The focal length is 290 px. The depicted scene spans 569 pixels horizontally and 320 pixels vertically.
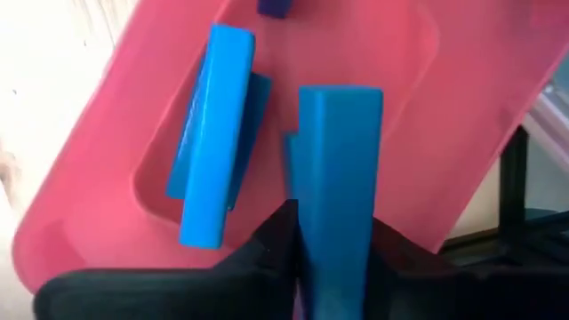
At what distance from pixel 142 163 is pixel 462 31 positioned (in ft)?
0.579

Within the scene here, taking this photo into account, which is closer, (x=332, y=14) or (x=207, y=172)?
(x=207, y=172)

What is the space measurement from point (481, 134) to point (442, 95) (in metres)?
0.037

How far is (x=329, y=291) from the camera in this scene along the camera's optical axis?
0.070 m

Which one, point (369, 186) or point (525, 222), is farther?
point (525, 222)

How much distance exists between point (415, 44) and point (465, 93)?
45 mm

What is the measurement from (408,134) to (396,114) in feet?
0.056

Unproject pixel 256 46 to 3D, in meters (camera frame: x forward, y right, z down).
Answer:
(0.144, -0.015, -0.058)

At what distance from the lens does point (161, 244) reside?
143 mm

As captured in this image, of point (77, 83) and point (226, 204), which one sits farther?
point (77, 83)

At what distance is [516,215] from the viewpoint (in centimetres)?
19.4

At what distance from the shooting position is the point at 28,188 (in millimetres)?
136

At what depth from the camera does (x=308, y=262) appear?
0.071 meters

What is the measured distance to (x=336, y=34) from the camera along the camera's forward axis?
0.494 ft

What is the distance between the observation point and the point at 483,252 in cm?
18.0

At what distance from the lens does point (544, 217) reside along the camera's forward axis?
19.6 cm

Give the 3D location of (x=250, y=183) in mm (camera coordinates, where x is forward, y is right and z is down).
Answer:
(157, -20, 11)

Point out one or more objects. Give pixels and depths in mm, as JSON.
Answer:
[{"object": "blue block", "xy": [338, 169], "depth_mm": 63}, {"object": "red tray", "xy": [373, 53], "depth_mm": 157}]
